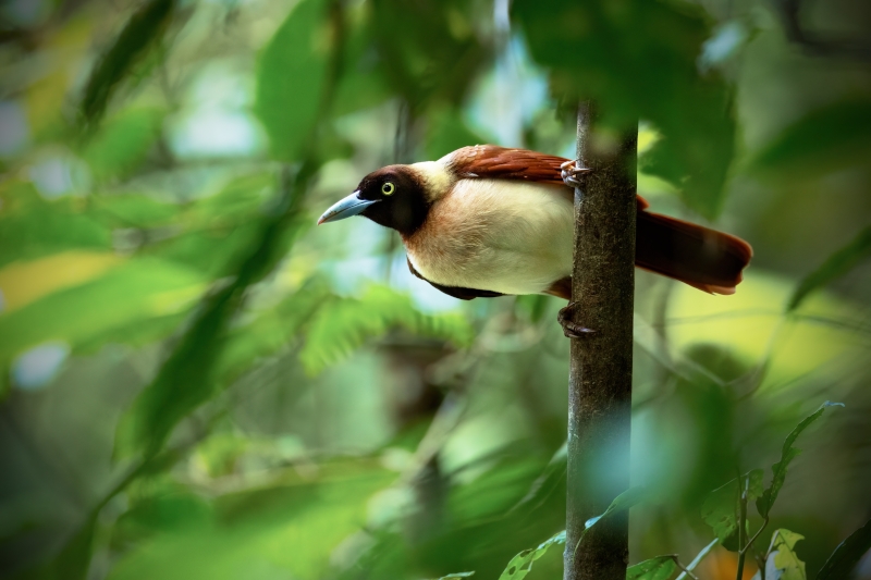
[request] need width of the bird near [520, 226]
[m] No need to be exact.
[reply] 0.10 meters
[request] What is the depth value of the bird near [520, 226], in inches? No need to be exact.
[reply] 31 inches
